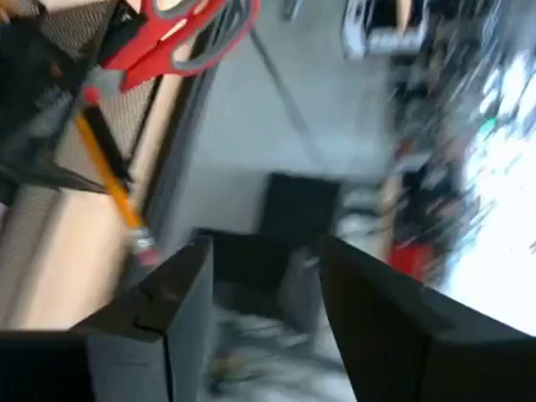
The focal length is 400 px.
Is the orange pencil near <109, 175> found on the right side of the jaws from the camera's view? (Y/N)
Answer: N
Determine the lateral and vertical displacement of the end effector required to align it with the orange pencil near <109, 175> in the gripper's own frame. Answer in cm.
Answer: left by 7.9 cm and down by 2.0 cm
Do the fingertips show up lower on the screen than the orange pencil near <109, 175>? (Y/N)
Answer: Y
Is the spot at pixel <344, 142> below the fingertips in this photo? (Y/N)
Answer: N
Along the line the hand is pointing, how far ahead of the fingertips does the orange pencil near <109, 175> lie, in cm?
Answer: 11.8 cm
